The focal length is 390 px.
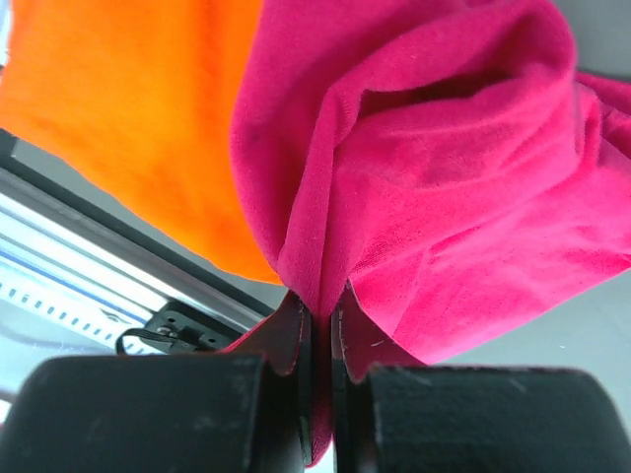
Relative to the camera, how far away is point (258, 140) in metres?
0.15

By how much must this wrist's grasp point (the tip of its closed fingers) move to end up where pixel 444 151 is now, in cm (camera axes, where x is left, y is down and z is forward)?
(-4.9, -5.4, 0.6)

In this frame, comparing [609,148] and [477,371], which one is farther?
[609,148]

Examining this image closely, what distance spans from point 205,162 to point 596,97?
0.19m

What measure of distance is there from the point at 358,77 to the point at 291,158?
0.129ft

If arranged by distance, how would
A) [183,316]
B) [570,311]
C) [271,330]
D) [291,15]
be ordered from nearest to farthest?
1. [271,330]
2. [291,15]
3. [570,311]
4. [183,316]

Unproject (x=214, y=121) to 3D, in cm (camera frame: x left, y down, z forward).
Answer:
(5.1, -5.6, 18.5)

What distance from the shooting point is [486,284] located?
0.23m

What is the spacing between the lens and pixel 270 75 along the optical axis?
0.482 ft

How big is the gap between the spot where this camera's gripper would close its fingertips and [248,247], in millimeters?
81

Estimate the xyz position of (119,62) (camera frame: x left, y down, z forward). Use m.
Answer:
(0.091, -0.079, 0.172)

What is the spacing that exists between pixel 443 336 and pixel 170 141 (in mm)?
193

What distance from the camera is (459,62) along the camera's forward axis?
15.4 cm

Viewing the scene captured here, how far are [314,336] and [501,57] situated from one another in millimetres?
139

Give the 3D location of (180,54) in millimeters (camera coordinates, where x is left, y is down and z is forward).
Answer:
(61, -80, 168)

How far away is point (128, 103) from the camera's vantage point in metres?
0.18

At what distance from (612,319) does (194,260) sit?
0.32 m

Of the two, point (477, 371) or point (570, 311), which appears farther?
point (570, 311)

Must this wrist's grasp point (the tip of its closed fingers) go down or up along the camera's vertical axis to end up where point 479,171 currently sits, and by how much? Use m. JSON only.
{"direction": "up", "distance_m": 0.046}

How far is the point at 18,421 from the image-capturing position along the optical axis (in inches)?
1.24

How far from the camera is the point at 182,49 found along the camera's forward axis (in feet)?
0.55

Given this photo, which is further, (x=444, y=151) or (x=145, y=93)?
(x=145, y=93)

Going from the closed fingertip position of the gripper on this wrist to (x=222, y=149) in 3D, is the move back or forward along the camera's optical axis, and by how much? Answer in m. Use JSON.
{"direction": "forward", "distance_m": 0.043}

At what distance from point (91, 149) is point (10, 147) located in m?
0.08

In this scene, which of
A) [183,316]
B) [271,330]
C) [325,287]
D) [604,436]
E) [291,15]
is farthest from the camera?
[183,316]

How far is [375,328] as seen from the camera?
0.306 ft

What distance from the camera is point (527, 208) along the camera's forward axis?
195mm
